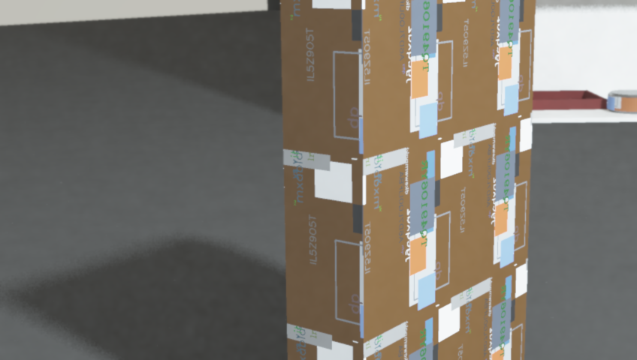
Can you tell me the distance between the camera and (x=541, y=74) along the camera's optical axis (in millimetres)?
2034

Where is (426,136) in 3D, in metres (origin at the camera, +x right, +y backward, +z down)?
(0.061, -0.572, -0.025)

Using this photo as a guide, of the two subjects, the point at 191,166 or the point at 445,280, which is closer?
the point at 445,280

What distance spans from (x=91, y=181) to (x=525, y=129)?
2.682 feet

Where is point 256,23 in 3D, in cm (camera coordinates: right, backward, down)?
(-28.7, -471.1, -72.4)

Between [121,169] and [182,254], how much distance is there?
1.480 feet

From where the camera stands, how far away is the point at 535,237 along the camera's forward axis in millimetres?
1063

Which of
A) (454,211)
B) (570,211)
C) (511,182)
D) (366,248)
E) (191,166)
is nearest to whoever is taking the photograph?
(366,248)

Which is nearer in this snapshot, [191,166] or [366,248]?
[366,248]

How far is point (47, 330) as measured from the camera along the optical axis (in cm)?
81.2

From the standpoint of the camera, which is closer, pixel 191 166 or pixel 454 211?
pixel 454 211

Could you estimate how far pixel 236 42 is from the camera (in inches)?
143.55

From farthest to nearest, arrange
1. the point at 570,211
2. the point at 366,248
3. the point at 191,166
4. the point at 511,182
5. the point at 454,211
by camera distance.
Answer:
the point at 191,166 > the point at 570,211 > the point at 511,182 > the point at 454,211 > the point at 366,248

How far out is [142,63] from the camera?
2936mm

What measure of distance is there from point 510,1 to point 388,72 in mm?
139

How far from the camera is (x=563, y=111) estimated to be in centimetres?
187.2

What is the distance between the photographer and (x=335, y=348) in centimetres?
55.9

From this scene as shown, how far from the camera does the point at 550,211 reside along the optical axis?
3.831 feet

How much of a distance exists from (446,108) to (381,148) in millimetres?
68

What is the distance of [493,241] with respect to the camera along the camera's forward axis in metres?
0.654

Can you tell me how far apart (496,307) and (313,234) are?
0.572 feet

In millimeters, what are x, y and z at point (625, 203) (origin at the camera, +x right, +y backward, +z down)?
(362, -1202, 28)

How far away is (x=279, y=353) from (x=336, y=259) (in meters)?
0.230
